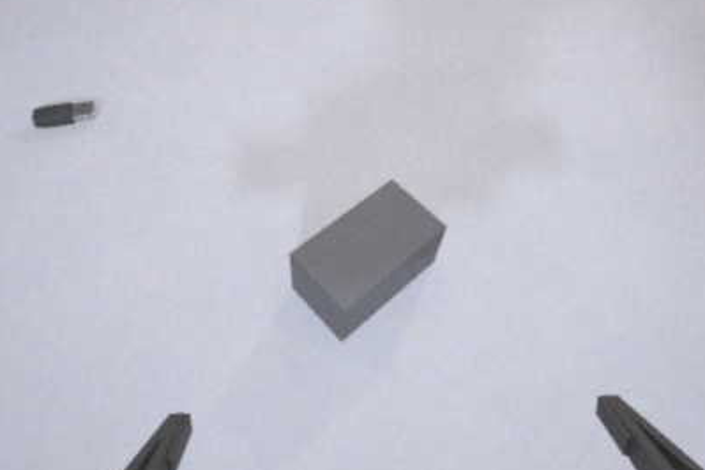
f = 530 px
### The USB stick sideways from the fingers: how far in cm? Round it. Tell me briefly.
Roughly 18 cm to the left for the USB stick.

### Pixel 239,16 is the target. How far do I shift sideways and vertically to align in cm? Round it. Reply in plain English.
9 cm to the left and 11 cm up in the gripper's own frame.

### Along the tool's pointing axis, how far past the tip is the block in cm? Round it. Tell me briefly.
I'd say 10 cm.

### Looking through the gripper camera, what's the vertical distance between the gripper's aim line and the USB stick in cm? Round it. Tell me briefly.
The USB stick is 5 cm up.

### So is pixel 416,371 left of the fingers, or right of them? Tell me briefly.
Right!

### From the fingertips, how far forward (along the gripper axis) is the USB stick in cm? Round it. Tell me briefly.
20 cm more.

